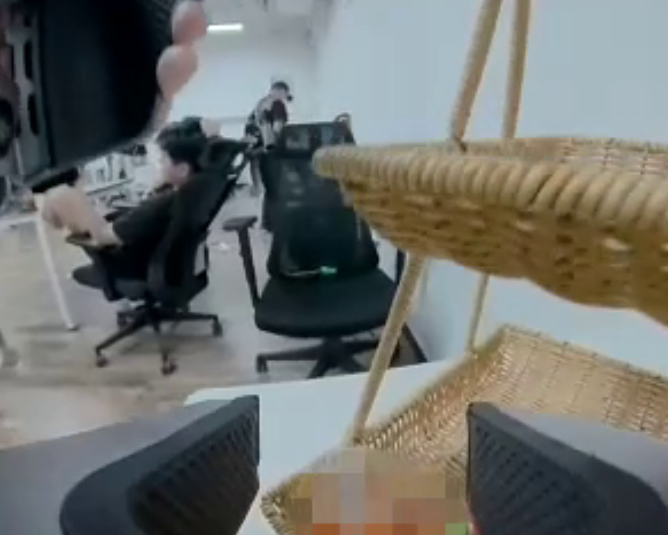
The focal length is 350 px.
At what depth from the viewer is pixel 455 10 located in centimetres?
84.3

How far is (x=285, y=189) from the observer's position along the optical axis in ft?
4.968

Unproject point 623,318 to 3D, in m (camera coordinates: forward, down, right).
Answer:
(0.430, 0.085, 0.434)

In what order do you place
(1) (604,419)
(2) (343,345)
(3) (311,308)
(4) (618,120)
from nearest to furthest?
1. (1) (604,419)
2. (4) (618,120)
3. (3) (311,308)
4. (2) (343,345)

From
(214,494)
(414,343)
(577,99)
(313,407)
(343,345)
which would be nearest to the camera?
(214,494)

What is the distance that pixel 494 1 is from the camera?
0.348ft

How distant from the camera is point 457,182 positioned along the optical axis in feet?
0.198

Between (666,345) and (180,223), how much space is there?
147.3 centimetres

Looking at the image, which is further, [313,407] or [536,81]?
[536,81]

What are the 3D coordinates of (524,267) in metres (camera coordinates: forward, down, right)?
(0.069, 0.001, 0.041)

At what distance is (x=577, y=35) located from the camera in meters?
0.442

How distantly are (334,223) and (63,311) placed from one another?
1687mm

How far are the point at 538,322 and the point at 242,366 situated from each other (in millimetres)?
1285

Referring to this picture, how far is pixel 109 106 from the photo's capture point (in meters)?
0.101

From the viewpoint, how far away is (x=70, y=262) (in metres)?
2.531

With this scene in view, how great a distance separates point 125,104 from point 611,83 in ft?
2.063

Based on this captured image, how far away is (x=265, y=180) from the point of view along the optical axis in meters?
1.509

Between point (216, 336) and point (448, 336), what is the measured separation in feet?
3.870

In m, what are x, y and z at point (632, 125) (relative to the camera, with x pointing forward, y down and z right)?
(0.384, -0.203, 0.440)

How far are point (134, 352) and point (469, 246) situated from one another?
194.9cm

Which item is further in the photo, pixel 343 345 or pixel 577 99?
pixel 343 345

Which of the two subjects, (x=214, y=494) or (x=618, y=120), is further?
(x=618, y=120)

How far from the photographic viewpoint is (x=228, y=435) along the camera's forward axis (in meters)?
0.081
